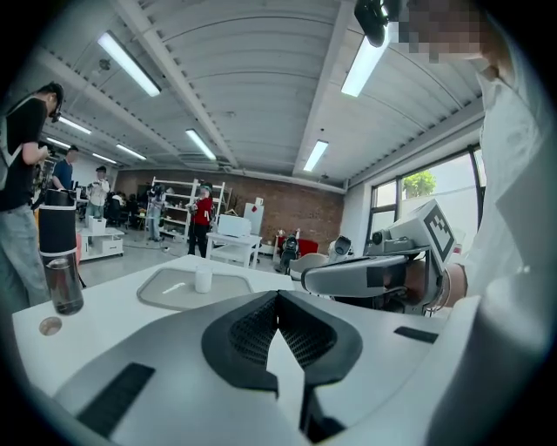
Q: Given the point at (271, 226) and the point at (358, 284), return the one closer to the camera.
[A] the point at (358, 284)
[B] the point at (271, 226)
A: [A] the point at (358, 284)
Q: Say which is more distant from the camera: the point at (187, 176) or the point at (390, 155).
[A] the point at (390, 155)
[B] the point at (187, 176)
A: [B] the point at (187, 176)
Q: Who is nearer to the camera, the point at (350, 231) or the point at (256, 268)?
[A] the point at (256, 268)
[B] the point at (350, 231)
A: [A] the point at (256, 268)
